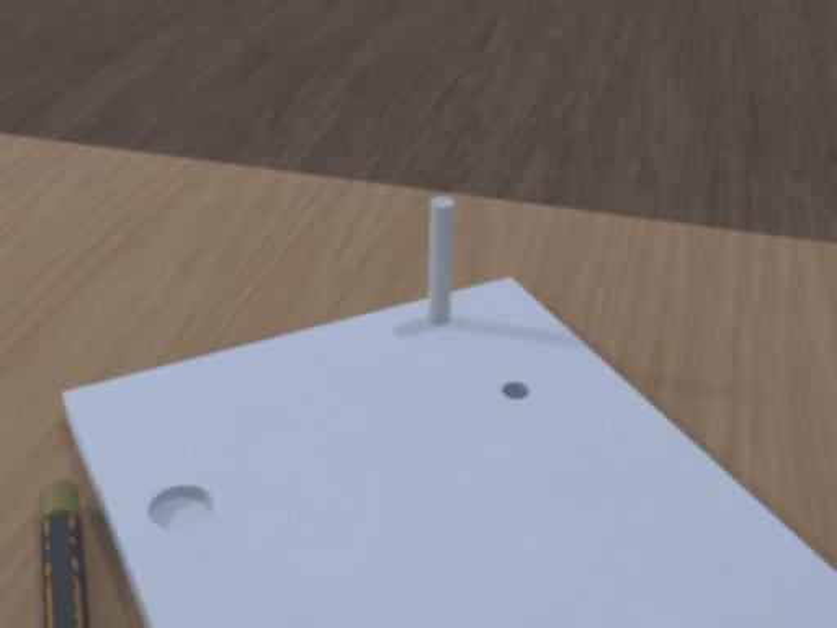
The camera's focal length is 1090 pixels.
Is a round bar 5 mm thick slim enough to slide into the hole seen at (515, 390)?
yes

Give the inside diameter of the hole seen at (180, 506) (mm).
15

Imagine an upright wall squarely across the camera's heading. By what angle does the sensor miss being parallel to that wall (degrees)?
33

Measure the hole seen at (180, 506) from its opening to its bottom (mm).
3

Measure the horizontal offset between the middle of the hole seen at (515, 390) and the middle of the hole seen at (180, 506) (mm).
97

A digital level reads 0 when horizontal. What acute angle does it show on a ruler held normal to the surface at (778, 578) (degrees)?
90

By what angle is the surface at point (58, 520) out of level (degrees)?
1

